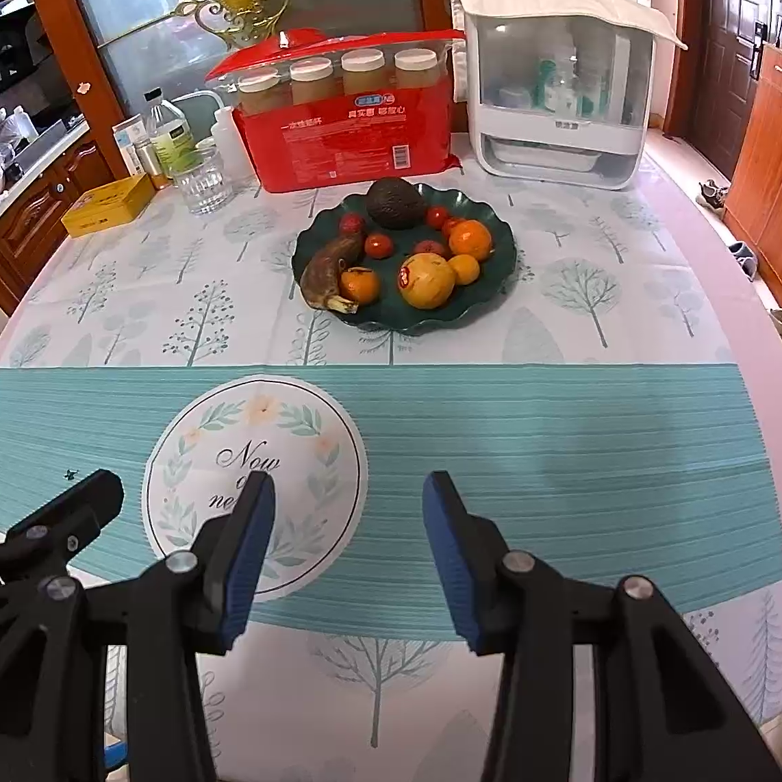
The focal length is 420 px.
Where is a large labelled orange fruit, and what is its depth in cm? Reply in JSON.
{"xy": [427, 280], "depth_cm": 36.2}
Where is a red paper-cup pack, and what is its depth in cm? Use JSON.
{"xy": [347, 121], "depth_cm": 47.9}
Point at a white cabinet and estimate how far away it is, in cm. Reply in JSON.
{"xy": [559, 94], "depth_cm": 40.3}
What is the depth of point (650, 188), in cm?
48.4
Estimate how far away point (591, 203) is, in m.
0.47
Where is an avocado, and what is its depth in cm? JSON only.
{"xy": [396, 203], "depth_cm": 44.6}
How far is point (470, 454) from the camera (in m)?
0.32
